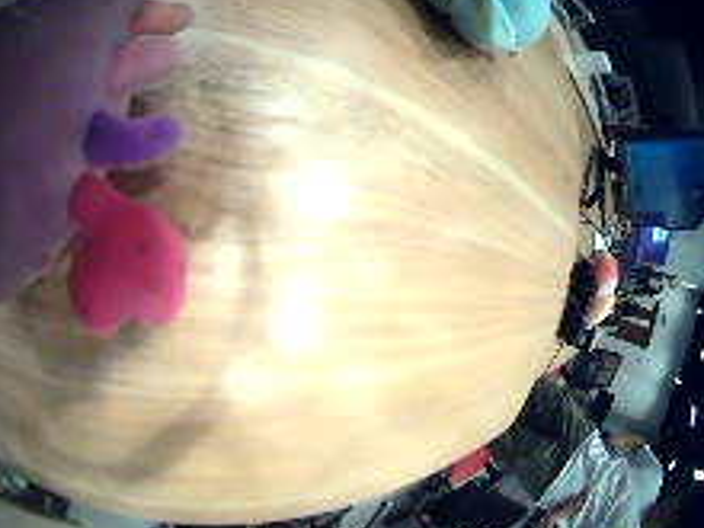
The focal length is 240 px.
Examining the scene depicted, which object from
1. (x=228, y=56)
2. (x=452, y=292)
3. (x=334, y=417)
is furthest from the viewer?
(x=452, y=292)

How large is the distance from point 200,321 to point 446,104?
0.595ft

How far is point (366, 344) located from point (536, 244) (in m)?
0.206

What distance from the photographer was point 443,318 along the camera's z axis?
0.517ft

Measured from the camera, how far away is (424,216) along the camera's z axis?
13.3cm

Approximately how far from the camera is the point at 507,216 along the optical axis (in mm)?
176

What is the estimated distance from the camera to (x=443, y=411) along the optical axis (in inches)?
7.43

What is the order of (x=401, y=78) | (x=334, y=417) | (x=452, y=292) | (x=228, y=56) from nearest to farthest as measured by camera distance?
(x=228, y=56)
(x=401, y=78)
(x=334, y=417)
(x=452, y=292)

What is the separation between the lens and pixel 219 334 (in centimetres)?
9.4

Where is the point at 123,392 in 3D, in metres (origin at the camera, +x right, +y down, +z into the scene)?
(-0.108, 0.064, 0.075)

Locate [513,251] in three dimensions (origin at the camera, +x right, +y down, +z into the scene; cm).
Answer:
(14.1, -1.0, 18.9)

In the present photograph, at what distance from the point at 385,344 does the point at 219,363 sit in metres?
0.091

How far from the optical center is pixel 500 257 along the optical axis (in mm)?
180

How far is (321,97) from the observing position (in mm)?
95

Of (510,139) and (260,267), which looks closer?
(260,267)

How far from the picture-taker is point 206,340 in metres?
0.092

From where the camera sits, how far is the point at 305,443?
0.128 meters

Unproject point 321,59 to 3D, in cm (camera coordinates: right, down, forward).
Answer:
(-1.1, -9.7, 9.0)

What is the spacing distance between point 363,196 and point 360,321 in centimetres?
6.4

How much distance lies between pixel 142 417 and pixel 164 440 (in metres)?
0.020

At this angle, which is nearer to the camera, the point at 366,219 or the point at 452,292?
the point at 366,219
